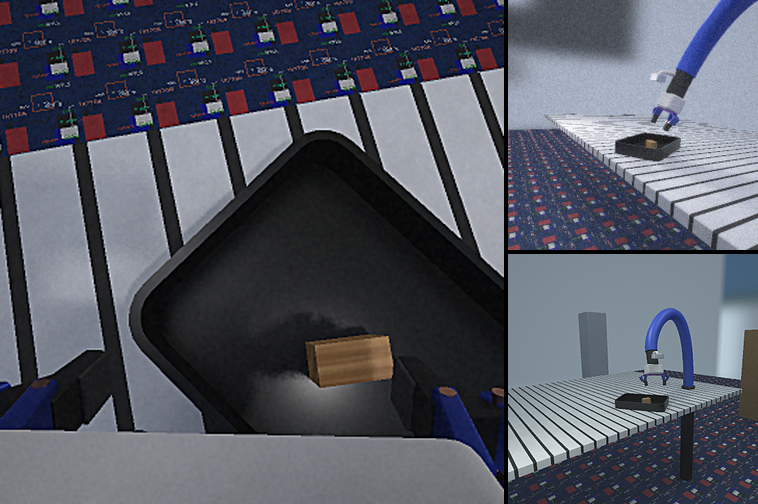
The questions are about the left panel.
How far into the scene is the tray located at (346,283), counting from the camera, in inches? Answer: 9.3 in
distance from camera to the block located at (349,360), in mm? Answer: 196 mm
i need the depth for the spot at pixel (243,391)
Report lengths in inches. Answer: 8.8 in
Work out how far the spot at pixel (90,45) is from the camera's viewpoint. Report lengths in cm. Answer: 104.7 cm
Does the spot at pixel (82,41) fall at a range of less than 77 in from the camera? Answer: yes
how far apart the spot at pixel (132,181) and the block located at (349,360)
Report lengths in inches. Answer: 7.0 in
